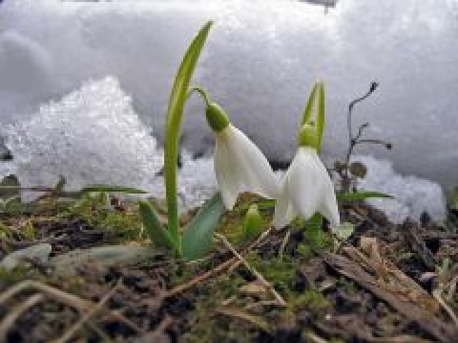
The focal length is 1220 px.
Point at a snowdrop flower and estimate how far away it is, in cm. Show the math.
Pixel: (238, 161)
Opposite edges: (208, 104), (264, 197)
Apparent size = sqrt((264 - 208)**2 + (197 - 104)**2) = 109 px
Real size ~ 3.2 cm
Depth = focal length * real size / apparent size = 1220 * 3.2 / 109 = 35.8 cm
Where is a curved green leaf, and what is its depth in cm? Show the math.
Pixel: (176, 123)
Opposite edges: (178, 250), (209, 21)
Apparent size = sqrt((209 - 178)**2 + (250 - 21)**2) = 231 px
Real size ~ 6.9 cm
Depth = focal length * real size / apparent size = 1220 * 6.9 / 231 = 36.4 cm
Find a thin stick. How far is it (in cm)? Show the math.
Pixel: (214, 269)
Opposite edges: (164, 297), (271, 230)
Apparent size = sqrt((271 - 164)**2 + (297 - 230)**2) = 126 px
Real size ~ 3.6 cm
Depth = focal length * real size / apparent size = 1220 * 3.6 / 126 = 34.9 cm
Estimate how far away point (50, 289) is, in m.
0.309
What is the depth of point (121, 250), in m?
0.359
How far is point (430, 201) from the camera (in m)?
0.506
